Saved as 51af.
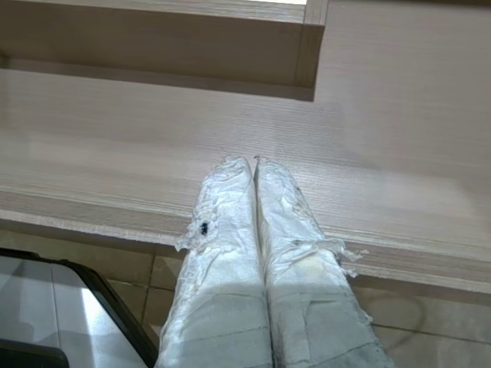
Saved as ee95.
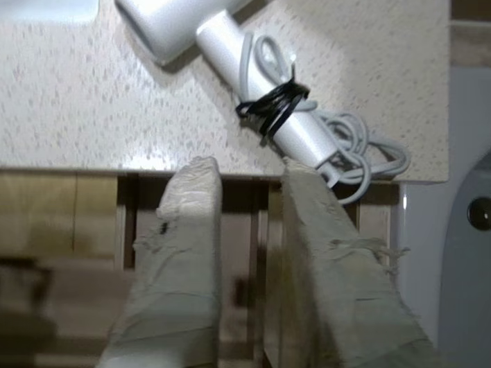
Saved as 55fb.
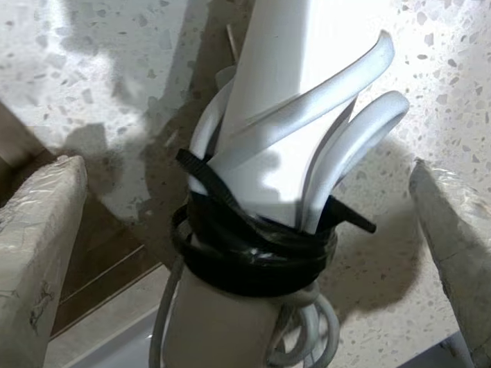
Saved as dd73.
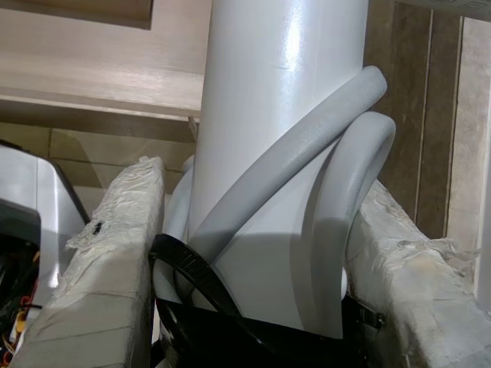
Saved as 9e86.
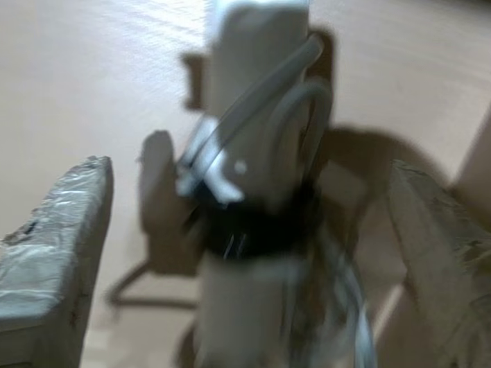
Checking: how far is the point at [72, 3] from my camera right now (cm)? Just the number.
18.5
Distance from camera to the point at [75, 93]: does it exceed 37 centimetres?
No
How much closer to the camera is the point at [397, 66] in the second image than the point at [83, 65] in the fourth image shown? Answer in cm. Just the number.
30.2
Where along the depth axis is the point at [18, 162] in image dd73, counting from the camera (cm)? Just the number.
73.8
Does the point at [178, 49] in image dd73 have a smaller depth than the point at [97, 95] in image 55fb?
No
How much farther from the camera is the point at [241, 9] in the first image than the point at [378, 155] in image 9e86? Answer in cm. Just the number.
17.1
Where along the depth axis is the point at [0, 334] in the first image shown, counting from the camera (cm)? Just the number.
44.9
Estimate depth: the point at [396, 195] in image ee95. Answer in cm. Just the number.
67.6
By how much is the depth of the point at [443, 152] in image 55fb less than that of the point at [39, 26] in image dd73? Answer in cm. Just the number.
52.9
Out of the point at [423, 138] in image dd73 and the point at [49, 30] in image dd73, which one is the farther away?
point at [49, 30] in image dd73
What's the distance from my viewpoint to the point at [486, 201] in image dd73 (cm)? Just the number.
55.1
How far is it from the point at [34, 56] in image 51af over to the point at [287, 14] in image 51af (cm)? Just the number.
29.8
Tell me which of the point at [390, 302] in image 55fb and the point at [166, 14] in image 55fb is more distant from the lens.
point at [390, 302] in image 55fb
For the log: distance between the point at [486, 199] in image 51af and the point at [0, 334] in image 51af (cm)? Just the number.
51.9
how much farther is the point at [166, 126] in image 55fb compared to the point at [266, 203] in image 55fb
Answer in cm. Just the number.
4.0
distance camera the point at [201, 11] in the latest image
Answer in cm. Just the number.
18.9
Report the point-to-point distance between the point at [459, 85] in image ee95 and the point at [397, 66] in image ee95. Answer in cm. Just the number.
31.8
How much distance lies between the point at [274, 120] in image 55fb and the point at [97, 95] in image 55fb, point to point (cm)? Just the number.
7.6
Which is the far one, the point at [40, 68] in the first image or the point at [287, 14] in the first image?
point at [40, 68] in the first image
